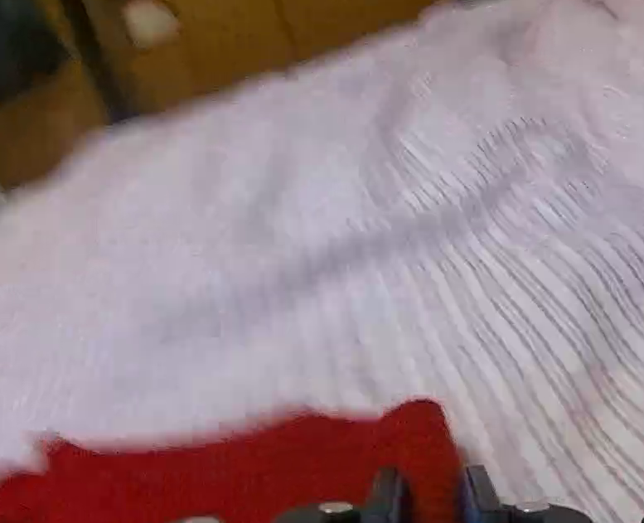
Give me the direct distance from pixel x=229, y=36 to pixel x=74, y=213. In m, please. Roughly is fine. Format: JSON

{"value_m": 1.91}

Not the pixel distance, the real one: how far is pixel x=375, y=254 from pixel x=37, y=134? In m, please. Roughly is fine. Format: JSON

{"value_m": 3.24}

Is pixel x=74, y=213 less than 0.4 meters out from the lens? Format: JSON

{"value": false}

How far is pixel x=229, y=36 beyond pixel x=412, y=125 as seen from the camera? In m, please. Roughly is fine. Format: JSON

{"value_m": 2.02}

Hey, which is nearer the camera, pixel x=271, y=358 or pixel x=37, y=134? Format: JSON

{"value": "pixel x=271, y=358"}

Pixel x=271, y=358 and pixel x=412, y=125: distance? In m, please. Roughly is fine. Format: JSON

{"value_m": 0.28}

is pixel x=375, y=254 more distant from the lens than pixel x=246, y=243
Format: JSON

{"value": false}

